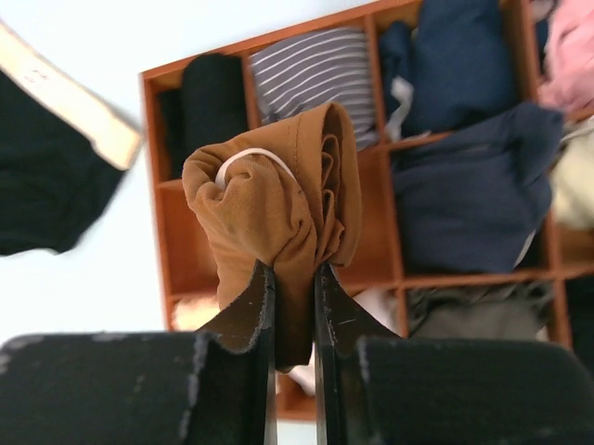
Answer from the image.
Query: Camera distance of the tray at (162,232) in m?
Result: 0.274 m.
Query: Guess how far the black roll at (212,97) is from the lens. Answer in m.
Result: 0.246 m.
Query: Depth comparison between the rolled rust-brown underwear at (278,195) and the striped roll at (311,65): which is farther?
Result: The striped roll.
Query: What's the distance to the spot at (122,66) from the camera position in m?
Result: 0.355 m.
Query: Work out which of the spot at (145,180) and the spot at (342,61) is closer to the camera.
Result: The spot at (342,61).
